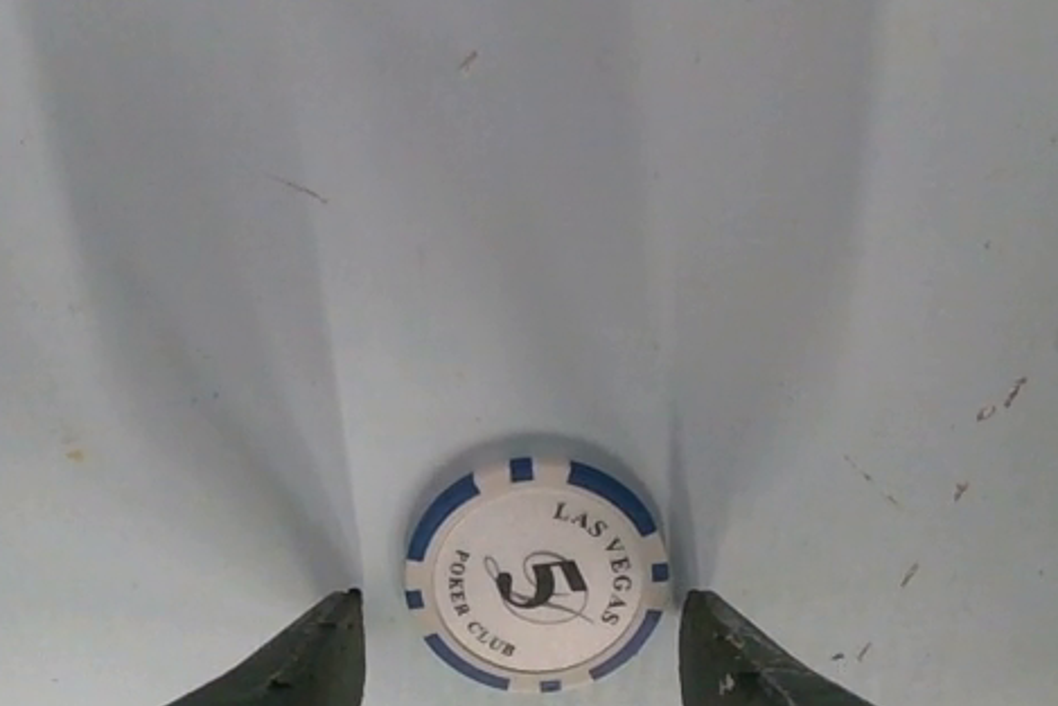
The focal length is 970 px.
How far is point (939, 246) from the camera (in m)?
0.129
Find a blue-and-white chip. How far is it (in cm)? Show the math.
Location: (535, 551)
Endpoints: (407, 574), (668, 574)
Span in the image = 668 - 407 = 261 px
True span ~ 4.0 cm
Depth = focal length * true span / span in the image = 970 * 4.0 / 261 = 14.9 cm
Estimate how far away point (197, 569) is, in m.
0.148
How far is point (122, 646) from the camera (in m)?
0.153
